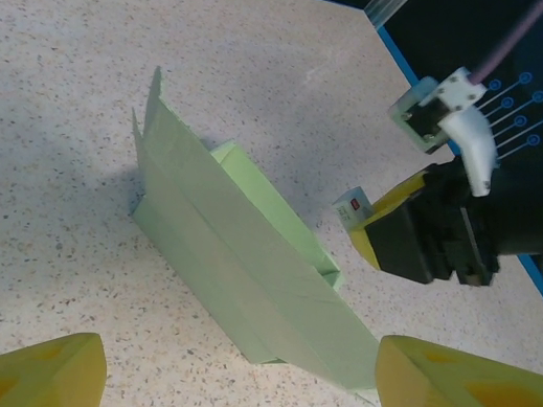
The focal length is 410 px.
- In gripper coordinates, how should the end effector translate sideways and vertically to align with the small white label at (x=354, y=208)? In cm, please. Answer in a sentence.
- Move the gripper 9.2 cm to the right and 8.0 cm down.
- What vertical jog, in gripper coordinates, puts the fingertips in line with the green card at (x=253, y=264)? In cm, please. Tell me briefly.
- Move the gripper 2.8 cm down.
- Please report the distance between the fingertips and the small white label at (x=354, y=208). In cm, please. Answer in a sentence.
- Measured at the fingertips, my distance to the small white label at (x=354, y=208) is 25.8 cm.
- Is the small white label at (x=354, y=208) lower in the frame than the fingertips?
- No.
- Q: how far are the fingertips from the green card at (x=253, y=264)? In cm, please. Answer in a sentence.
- The green card at (x=253, y=264) is located 8.2 cm from the end effector's fingertips.
